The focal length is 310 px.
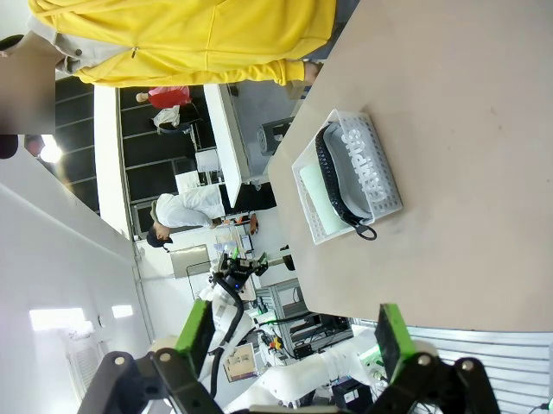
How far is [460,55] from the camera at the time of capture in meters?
0.322

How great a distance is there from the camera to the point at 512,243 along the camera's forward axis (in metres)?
0.312

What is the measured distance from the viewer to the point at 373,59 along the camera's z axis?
0.487 metres

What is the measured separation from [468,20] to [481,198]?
0.771 feet

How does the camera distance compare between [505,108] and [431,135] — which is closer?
[505,108]

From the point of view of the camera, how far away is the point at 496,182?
322mm

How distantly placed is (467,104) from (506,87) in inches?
2.72

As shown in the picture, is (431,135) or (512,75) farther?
(431,135)

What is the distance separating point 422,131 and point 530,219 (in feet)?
0.697

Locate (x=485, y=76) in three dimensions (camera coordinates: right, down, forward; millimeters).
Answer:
(262, -173, 297)

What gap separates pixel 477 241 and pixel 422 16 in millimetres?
331

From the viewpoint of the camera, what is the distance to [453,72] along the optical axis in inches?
13.61

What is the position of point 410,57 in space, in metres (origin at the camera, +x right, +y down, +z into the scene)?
(0.213, -0.245, 0.408)

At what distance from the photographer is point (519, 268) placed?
30.4 cm

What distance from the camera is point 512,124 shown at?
281 mm

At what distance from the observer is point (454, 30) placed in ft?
1.023
